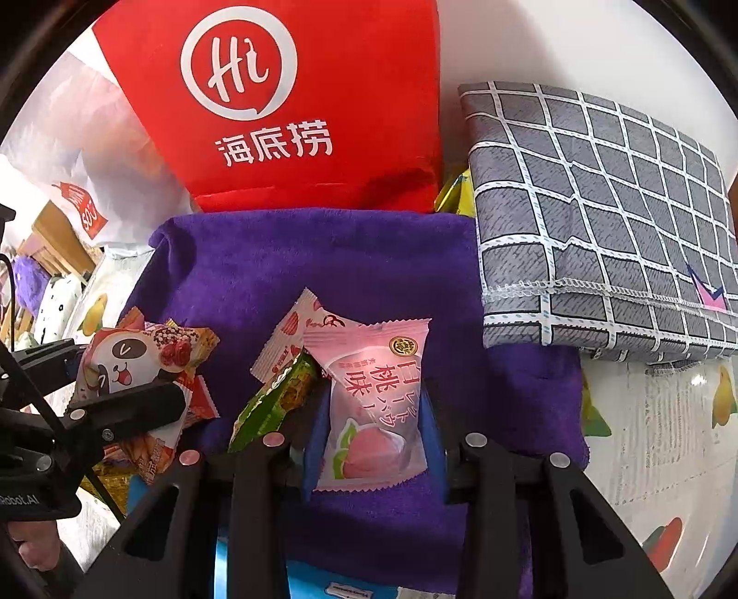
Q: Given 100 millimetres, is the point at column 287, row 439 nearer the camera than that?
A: Yes.
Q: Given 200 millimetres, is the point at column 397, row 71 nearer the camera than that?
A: Yes.
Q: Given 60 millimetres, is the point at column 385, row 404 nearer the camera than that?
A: No.
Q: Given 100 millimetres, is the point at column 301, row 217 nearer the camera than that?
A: No.
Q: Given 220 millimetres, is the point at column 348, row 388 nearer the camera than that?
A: Yes.
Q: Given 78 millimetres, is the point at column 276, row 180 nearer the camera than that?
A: No.
